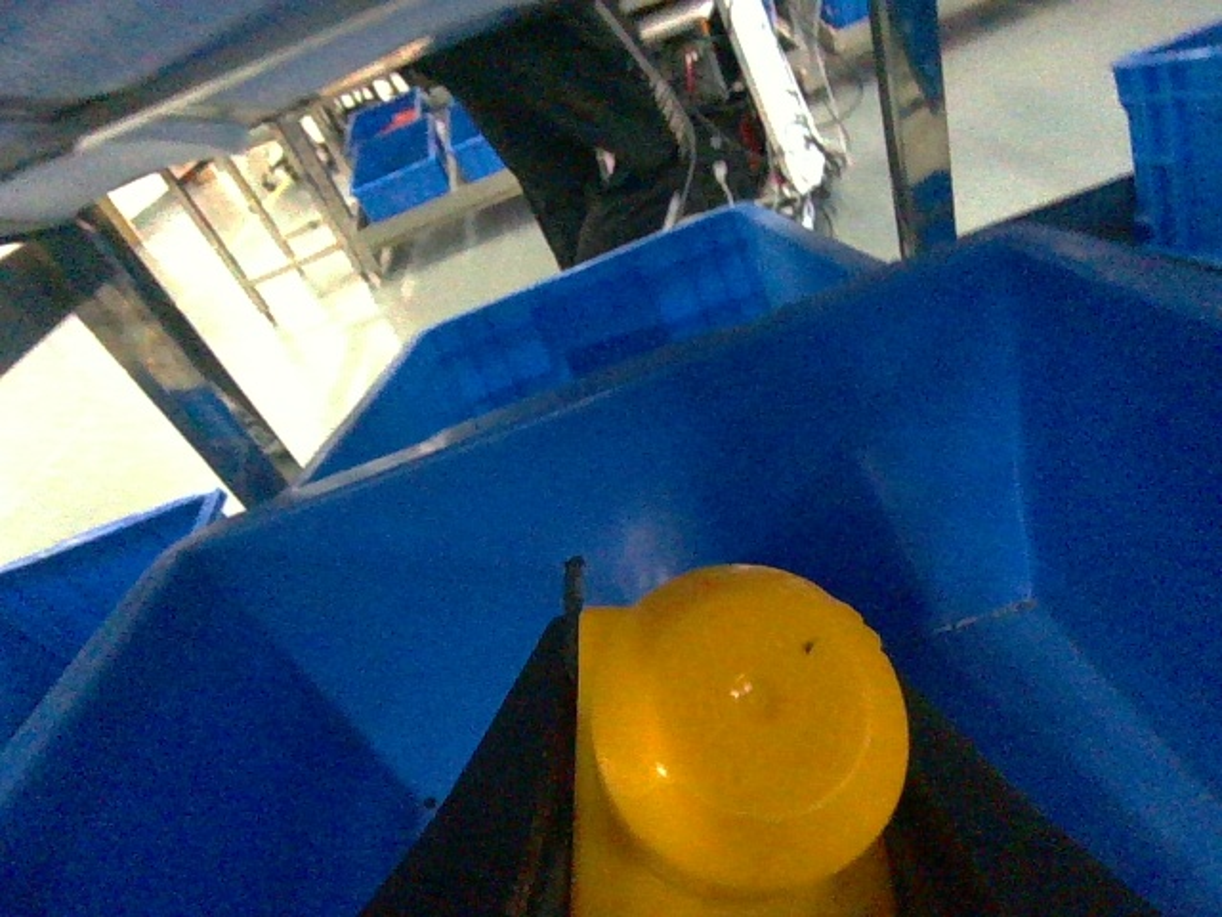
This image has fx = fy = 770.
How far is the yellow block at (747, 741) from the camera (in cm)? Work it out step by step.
Actual size: about 2.9 cm
Endpoints: (577, 741), (907, 741)
Size in pixels = 907 - 577 = 330 px
Distance = focal length * actual size / size in pixels = 770 * 2.9 / 330 = 6.8 cm
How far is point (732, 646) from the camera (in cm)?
6.7
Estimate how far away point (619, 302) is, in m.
0.70
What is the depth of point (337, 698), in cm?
34.2
